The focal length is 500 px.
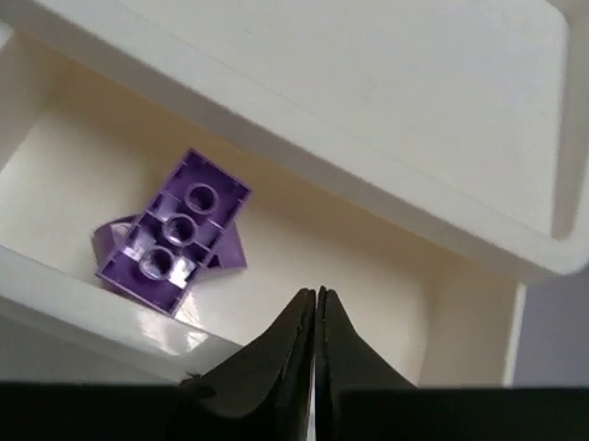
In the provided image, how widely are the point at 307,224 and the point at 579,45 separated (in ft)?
0.62

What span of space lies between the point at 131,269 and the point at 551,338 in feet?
0.92

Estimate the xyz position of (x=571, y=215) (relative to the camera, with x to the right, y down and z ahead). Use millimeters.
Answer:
(132, -3, 228)

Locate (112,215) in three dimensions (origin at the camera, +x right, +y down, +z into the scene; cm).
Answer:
(-8.1, -0.2, 23.3)

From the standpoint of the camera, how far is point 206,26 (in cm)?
19.1

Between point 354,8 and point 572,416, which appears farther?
point 354,8

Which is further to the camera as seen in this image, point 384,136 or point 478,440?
point 384,136

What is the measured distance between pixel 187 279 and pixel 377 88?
11.1cm

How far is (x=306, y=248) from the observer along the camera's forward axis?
10.30 inches

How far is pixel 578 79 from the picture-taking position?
0.27 metres

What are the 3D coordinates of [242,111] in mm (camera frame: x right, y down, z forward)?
(-17, -37, 177)

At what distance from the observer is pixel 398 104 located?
0.709ft

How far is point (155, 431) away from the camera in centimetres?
3.2

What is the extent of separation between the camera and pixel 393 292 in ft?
0.91

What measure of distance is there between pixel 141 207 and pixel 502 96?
0.18 meters

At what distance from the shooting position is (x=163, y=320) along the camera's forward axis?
16.6 centimetres

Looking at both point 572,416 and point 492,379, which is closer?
point 572,416

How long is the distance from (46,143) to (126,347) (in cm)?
11.4

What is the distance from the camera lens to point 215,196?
20.8 centimetres

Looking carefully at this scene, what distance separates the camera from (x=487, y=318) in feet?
0.79

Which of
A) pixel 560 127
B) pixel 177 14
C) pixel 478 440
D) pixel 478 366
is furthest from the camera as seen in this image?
pixel 560 127

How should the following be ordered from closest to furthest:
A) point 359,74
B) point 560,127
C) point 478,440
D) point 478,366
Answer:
1. point 478,440
2. point 359,74
3. point 478,366
4. point 560,127
